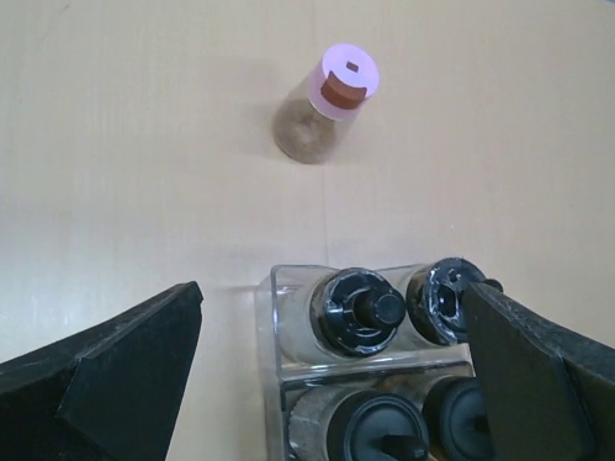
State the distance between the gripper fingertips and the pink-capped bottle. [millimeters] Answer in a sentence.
I estimate 257 millimetres.
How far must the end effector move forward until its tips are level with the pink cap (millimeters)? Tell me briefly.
About 229 millimetres along the axis.
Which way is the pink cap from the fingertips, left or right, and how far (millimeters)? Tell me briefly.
Roughly 1 millimetre to the right.
